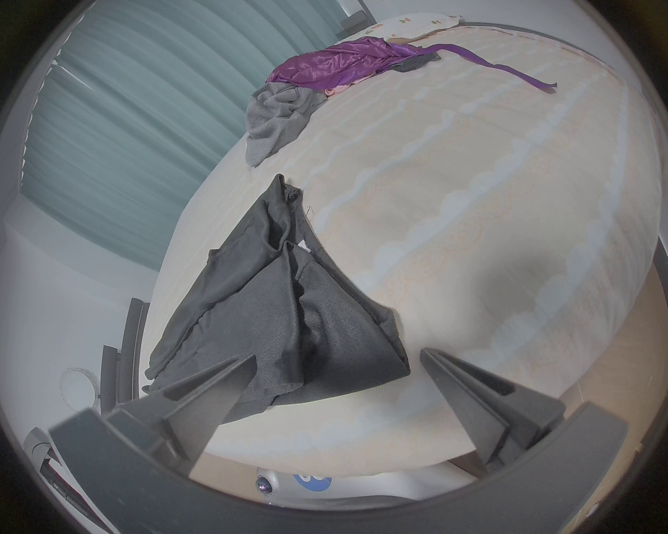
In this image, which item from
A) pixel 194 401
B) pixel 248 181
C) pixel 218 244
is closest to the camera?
pixel 194 401

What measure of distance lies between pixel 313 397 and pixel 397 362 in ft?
0.185

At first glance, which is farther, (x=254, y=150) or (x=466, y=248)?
(x=254, y=150)

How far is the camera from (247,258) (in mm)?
170

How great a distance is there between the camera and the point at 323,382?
0.092 meters

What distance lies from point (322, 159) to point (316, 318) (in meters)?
0.190

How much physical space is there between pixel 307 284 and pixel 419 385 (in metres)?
0.092

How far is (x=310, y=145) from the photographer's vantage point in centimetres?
24.3

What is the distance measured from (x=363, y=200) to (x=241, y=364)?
5.48 inches

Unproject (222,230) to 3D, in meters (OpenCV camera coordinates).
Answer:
(-0.212, -0.068, 0.307)

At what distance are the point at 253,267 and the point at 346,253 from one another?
0.090m

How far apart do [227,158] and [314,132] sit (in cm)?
88.1

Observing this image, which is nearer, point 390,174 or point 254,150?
point 390,174

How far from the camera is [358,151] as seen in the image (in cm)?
17.3

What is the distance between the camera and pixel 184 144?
3.321ft

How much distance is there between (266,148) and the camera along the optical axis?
0.312 meters

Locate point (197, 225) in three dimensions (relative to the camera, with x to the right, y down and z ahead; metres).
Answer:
(-0.437, -0.131, 0.487)

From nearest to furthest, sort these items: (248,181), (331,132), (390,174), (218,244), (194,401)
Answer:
(194,401), (390,174), (331,132), (218,244), (248,181)

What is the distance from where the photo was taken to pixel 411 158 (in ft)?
0.432

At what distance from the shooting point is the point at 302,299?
119mm

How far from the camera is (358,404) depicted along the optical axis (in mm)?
83

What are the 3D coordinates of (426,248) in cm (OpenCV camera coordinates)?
(5.5, -1.1, 9.9)

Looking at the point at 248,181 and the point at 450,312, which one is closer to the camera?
the point at 450,312
